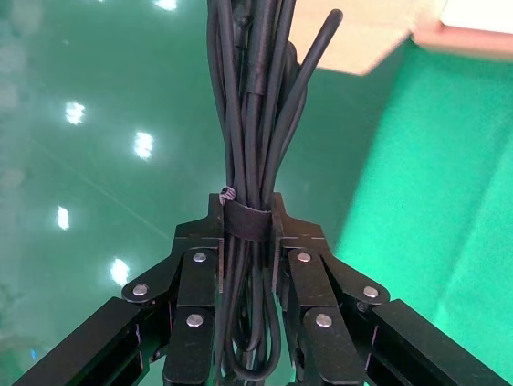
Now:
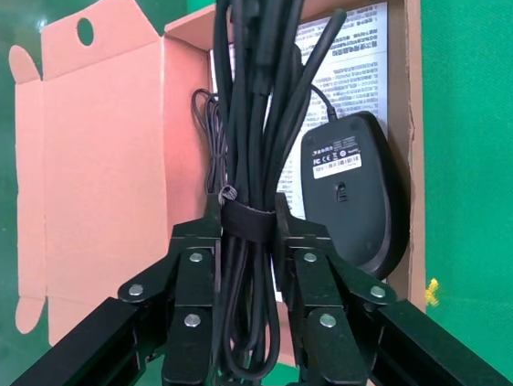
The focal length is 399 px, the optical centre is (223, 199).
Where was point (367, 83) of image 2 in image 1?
out of view
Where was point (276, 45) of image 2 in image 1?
moved
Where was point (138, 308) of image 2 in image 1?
on the gripper
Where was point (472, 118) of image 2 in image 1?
out of view
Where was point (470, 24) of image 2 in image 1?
out of view
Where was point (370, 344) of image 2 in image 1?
on the gripper
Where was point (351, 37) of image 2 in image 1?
out of view
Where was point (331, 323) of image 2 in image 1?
on the gripper
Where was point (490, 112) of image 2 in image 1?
out of view
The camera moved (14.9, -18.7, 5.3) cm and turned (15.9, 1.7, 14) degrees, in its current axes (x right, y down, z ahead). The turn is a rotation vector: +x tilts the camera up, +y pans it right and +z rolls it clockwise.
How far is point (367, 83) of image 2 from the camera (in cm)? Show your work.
Match in image 1: out of view, so can't triangulate
Depth ~ 24.4 cm
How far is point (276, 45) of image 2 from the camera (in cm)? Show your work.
Match in image 1: it moved, so can't triangulate
Depth ~ 13.2 cm
